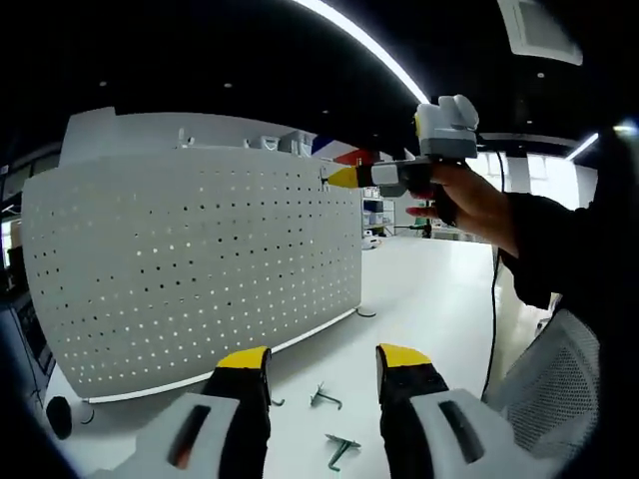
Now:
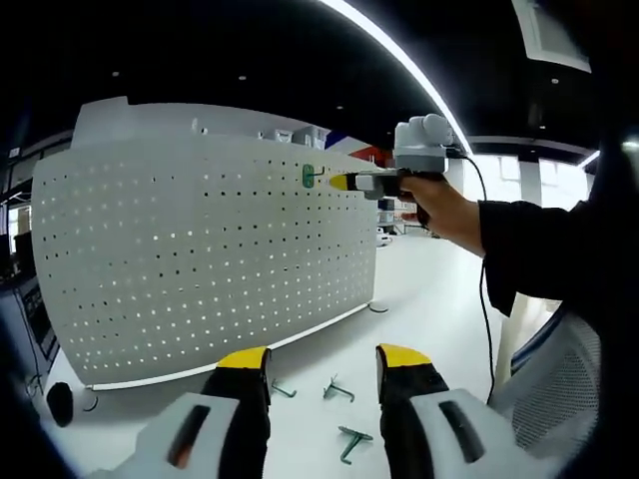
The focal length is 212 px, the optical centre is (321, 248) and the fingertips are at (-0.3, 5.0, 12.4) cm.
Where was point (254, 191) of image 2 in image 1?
[247, 202]
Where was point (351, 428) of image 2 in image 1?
[338, 436]
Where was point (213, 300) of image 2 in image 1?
[198, 312]
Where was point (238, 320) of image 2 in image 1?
[223, 331]
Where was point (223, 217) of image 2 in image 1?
[218, 228]
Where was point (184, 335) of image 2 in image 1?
[172, 348]
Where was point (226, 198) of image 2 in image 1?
[221, 209]
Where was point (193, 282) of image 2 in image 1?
[181, 295]
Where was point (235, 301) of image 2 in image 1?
[221, 312]
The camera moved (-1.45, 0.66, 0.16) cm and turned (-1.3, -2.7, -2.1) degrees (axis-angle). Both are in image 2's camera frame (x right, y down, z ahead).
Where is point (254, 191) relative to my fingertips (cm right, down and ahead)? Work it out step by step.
Same point in image 1: (247, 202)
Lens distortion: small
With the camera's turn undone = (247, 202) rotated by (1.3, 2.7, 2.1) degrees = (259, 195)
Parallax in x = 259 - 254 = 5 px, too small to triangulate
Estimated depth ≈ 30.4 cm
Right of the camera ≈ -10.3 cm
Down from the camera ≈ -8.8 cm
From the fingertips = (right, down, depth) - fingertips = (-10.3, -8.8, 30.4) - (-0.3, 5.0, 12.4) = (-10.0, -13.8, 18.0) cm
Would closing now pinch that exact spot? no
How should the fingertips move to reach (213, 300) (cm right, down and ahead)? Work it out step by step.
Same point in image 1: (198, 312)
Lens distortion: too large to triangulate
Estimated depth ≈ 28.2 cm
Right of the camera ≈ -16.3 cm
Down from the camera ≈ 7.9 cm
From the fingertips = (right, down, depth) - fingertips = (-16.3, 7.9, 28.2) - (-0.3, 5.0, 12.4) = (-16.0, 2.9, 15.8) cm
Would closing now pinch that exact spot? no
